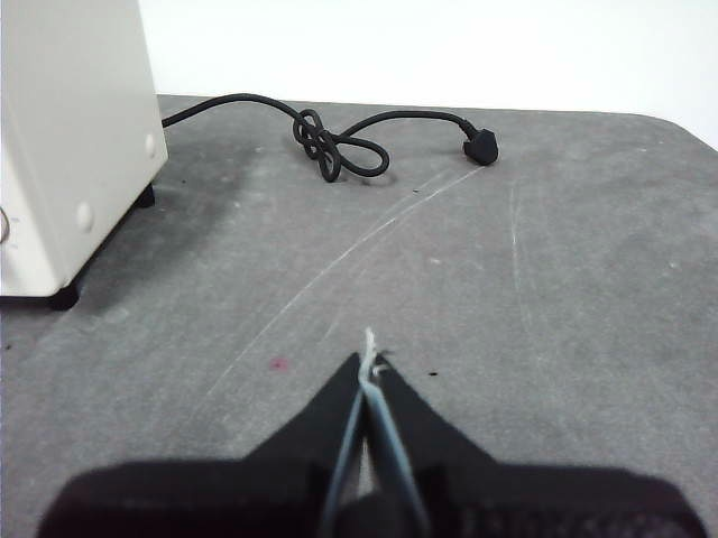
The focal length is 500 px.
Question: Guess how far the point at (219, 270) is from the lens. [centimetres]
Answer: 36.3

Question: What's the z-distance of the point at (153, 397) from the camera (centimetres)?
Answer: 26.3

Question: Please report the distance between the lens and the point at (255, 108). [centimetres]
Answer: 69.7

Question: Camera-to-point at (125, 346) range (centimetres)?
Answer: 29.3

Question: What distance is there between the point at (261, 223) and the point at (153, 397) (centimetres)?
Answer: 19.5

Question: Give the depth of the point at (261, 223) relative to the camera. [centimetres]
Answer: 42.6

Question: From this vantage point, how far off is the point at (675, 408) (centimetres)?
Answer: 27.1

